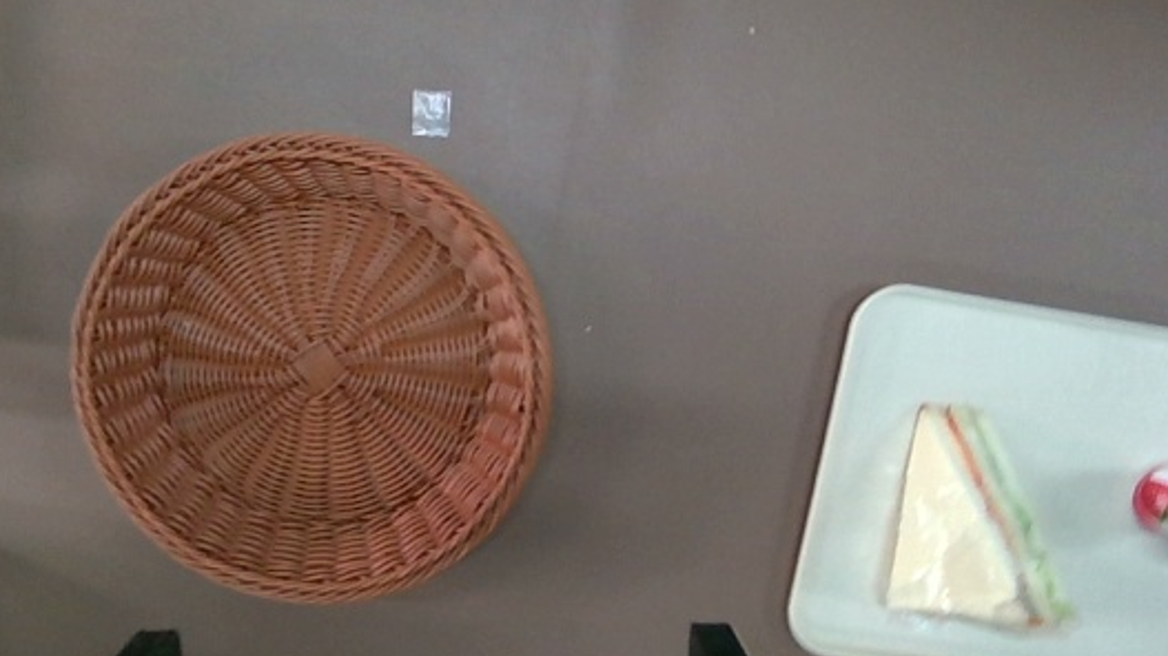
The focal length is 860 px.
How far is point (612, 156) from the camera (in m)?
0.572
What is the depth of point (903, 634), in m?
0.608
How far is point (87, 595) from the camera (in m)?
0.602
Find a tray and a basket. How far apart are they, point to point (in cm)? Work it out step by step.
Tray: at (1087, 395), depth ≈ 59.1 cm
Basket: at (313, 355), depth ≈ 57.0 cm
Difference across the image ≈ 53.1 cm
Depth difference = 59.1 − 57.0 = 2.1 cm
Total distance = √(difference across the image² + depth difference²) = √(53.1² + 2.1²) = 53.1 cm
